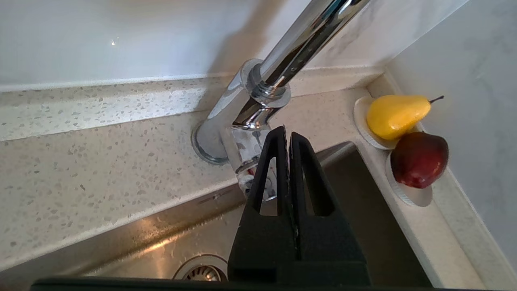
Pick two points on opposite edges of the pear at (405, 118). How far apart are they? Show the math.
Real size ≈ 6.3 cm
Edges: (405, 95), (405, 133)
Size in pixels = 133 - 95 = 38 px
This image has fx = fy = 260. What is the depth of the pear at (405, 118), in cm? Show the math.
Depth = focal length · real size / size in pixels = 260 · 6.3 / 38 = 43.1 cm
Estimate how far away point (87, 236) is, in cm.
20.5
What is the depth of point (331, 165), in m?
0.495
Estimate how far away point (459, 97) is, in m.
0.427
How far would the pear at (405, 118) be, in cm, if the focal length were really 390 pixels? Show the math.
Depth = focal length · real size / size in pixels = 390 · 6.3 / 38 = 64.7 cm
